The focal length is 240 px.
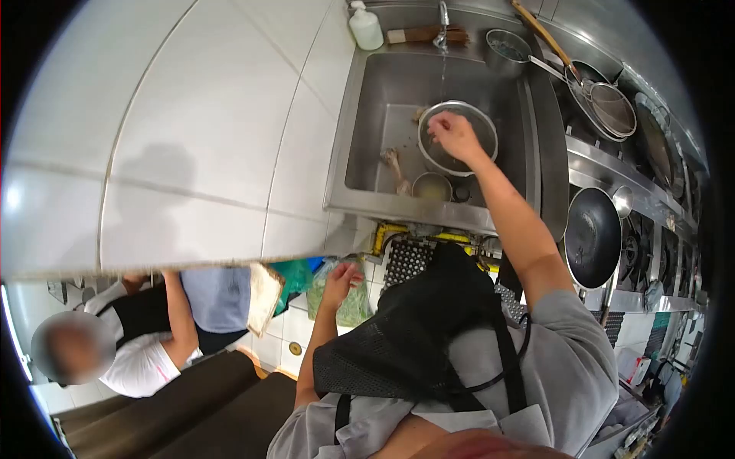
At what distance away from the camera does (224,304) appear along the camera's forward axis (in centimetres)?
54.3

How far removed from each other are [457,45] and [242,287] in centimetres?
109.6

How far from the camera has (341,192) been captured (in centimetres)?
64.8

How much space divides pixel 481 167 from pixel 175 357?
0.890 m

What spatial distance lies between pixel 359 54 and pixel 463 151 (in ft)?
1.880

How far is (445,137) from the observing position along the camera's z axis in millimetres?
388

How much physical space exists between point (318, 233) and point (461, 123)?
453 millimetres

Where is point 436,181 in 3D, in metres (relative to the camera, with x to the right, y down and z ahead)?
(0.308, -0.227, 0.878)

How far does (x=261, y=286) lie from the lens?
0.576m

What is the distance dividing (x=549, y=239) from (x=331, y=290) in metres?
0.466

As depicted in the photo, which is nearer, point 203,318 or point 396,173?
point 203,318

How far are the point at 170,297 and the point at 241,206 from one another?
44.3 centimetres

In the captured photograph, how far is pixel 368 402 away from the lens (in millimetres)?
206

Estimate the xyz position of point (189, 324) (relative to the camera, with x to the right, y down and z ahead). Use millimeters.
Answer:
(-495, 250, 525)

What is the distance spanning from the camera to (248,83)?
0.999 feet

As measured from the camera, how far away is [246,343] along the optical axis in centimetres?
158.1

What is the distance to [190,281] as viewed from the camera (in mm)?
517

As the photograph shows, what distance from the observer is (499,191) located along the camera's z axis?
1.126 feet

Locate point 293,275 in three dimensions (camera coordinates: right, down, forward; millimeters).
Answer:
(-197, 111, 693)
